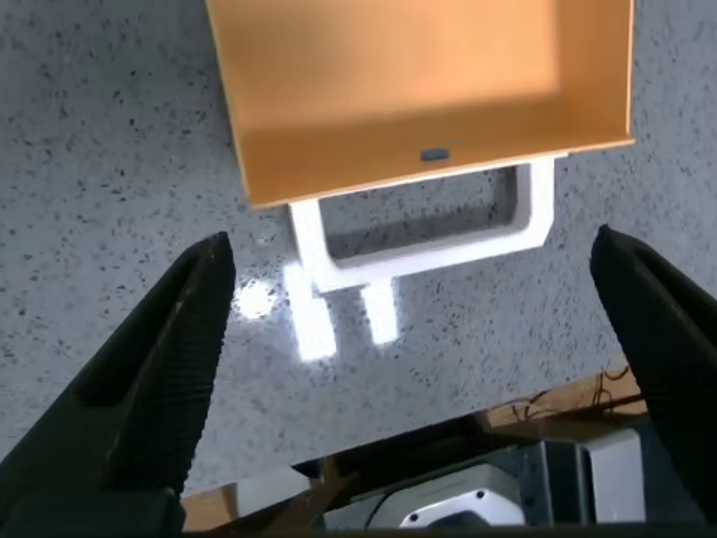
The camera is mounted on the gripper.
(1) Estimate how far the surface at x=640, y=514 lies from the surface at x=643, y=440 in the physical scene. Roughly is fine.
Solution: 3 in
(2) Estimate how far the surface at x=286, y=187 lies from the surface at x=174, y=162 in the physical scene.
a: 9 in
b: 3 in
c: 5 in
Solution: b: 3 in
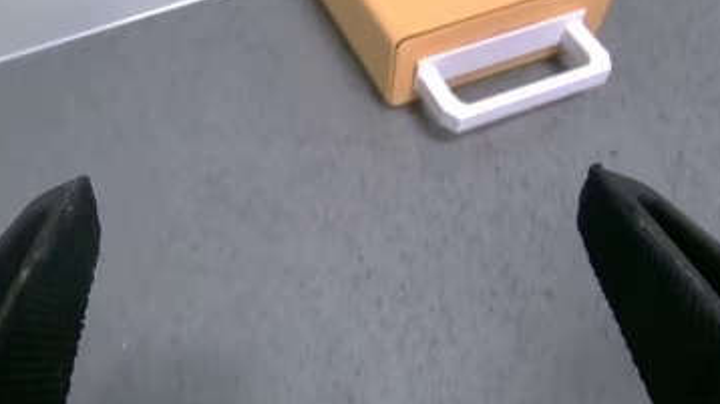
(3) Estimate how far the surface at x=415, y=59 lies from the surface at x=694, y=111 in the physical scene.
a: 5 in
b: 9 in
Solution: b: 9 in
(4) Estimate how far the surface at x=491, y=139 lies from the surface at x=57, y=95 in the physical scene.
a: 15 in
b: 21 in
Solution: a: 15 in
